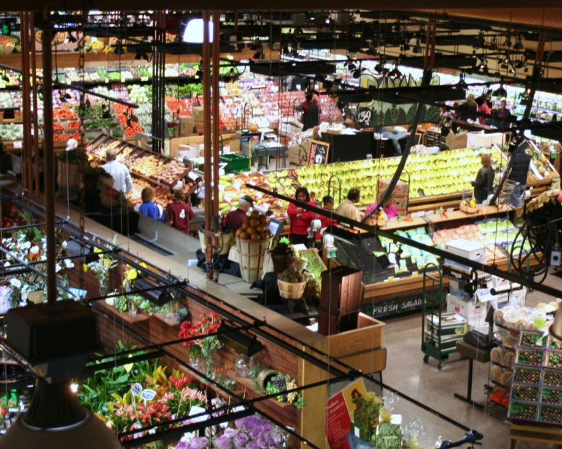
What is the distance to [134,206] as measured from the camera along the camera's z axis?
1185cm

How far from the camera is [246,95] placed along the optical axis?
18984 millimetres

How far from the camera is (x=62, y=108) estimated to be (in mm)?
17031

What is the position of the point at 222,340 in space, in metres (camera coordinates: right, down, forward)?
(-0.49, 0.98, 7.81)

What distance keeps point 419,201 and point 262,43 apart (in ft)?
22.9

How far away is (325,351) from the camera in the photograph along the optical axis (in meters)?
7.81

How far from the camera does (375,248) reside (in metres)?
11.3

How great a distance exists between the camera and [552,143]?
16984 mm

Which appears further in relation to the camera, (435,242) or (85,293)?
(435,242)

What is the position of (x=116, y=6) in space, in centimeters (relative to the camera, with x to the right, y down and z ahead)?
(-50, -67, 284)

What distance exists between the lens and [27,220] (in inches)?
436

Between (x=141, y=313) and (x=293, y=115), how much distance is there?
32.7ft

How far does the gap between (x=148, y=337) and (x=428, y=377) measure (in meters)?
3.06

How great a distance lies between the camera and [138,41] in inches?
522

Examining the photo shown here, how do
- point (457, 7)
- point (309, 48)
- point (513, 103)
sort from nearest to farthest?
point (457, 7) → point (309, 48) → point (513, 103)

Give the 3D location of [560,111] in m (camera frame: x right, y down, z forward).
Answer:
(5.06, -2.04, 16.80)

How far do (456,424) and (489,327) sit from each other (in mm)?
5138

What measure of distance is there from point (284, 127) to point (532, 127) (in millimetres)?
12252

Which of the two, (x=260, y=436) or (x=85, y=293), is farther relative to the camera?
(x=85, y=293)

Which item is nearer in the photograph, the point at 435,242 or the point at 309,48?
the point at 435,242

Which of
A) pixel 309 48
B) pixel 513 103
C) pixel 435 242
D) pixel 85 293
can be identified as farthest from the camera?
pixel 513 103

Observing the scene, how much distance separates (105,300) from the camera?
958 cm

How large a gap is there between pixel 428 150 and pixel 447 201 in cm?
110
